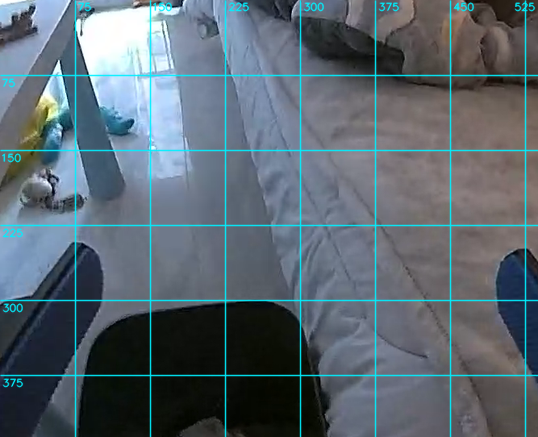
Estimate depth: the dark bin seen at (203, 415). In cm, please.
62.6 cm

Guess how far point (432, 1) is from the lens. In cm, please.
44.9 cm

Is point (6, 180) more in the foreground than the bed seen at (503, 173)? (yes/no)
no

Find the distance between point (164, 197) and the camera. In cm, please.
107.5 cm

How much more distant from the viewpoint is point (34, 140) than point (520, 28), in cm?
67.1 cm

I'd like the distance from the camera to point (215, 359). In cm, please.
54.4 cm

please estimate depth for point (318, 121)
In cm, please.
48.7 cm

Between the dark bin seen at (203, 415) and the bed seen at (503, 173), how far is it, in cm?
47.9 cm

